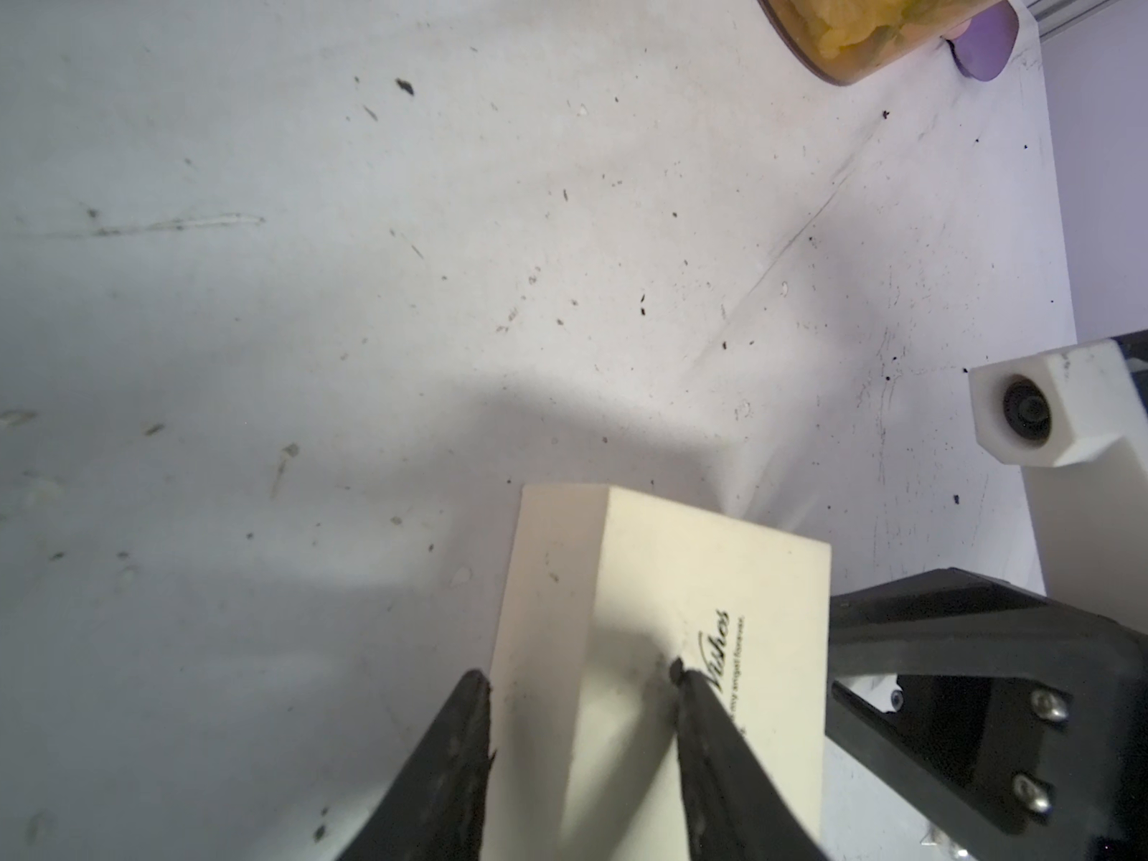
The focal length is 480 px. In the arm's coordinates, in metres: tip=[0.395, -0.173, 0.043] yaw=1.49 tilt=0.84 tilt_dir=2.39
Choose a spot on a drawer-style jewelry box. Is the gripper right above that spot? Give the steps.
Drawer-style jewelry box: pixel (692, 582)
Spot straight below the gripper: (586, 697)
Error right in the picture ≈ 0.019 m
Error up in the picture ≈ 0.021 m
Picture right, in the arm's axes = (cos(yaw), sin(yaw)) = (cos(1.49), sin(1.49)) = (0.081, 0.997)
Picture up, in the arm's axes = (-sin(yaw), cos(yaw)) = (-0.997, 0.081)
Move = error right × picture right + error up × picture up = 0.019 × (0.081, 0.997) + 0.021 × (-0.997, 0.081) = (-0.019, 0.021) m
Goal = tip + move = (0.395, -0.173) + (-0.019, 0.021) = (0.376, -0.152) m
Distance to move = √((-0.019)² + 0.021²) = 0.028 m
Lined up (within 0.02 m)? 0.028 ≥ 0.02, so no
